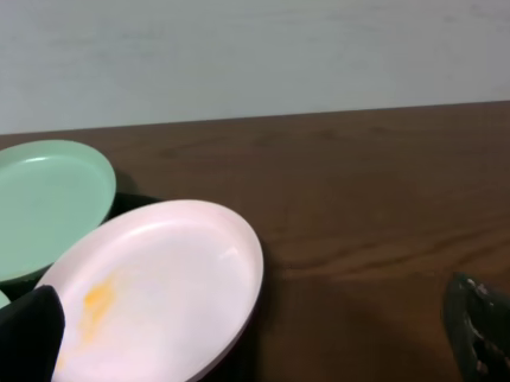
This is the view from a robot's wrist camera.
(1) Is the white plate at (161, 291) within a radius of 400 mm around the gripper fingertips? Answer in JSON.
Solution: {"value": true}
